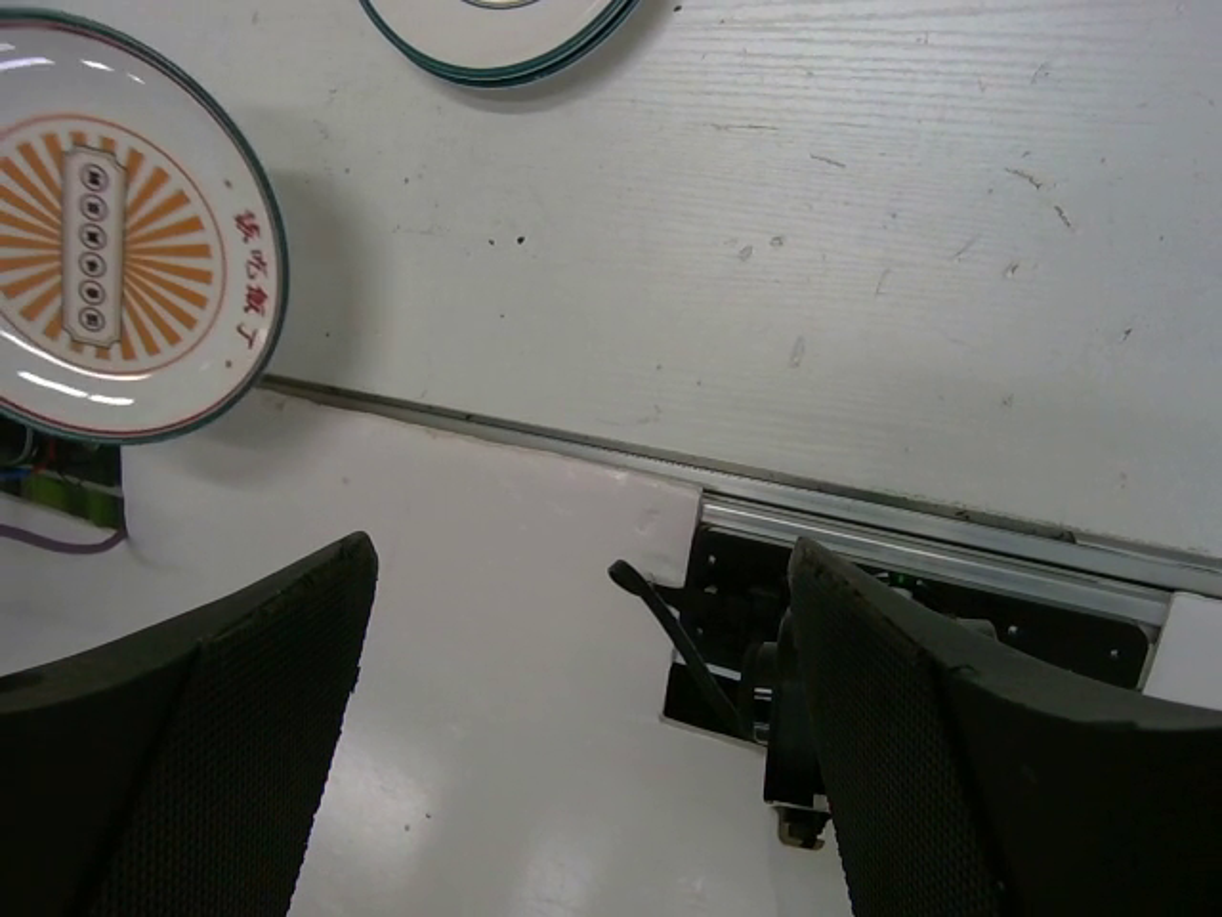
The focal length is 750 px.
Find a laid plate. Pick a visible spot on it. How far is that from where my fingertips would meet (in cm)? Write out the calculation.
Where the fingertips would meet: at (579, 553), depth: about 14.9 cm
Laid plate: at (142, 234), depth: about 37.2 cm
Ahead = object depth - fingertip depth = 37.2 - 14.9 = 22.3 cm
Right of the fingertips: about -23.0 cm
Down from the fingertips: about -13.5 cm
Total distance = sqrt(ahead^2 + right^2 + down^2) = sqrt(22.3^2 + (-23.0)^2 + (-13.5)^2) = 34.8 cm
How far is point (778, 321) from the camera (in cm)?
34.5
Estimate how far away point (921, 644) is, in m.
0.092
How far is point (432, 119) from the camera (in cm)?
39.1
